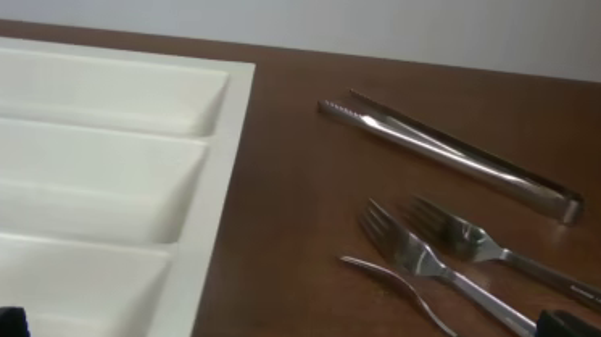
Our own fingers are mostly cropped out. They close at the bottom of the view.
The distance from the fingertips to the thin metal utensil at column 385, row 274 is 24.2 centimeters.
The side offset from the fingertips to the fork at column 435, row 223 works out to 10.9 centimeters right.
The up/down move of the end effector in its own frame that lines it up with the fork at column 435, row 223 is 12.9 centimeters down.
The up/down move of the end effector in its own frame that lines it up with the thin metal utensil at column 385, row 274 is 13.6 centimeters down.
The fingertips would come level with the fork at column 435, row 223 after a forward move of 23.4 centimeters.
